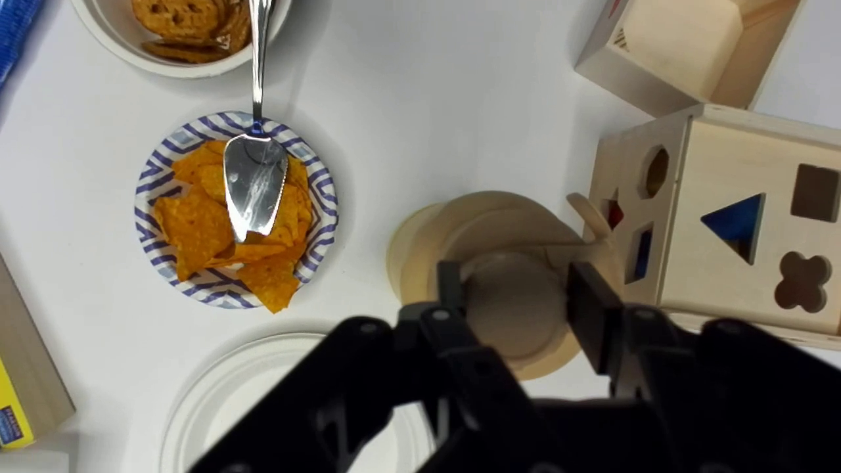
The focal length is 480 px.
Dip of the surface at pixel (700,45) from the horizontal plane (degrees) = 1 deg
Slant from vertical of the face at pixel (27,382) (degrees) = 9 deg
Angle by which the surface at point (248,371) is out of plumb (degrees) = 66 deg
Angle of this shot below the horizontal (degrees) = 84 deg
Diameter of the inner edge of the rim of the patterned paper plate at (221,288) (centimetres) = 13.7 cm
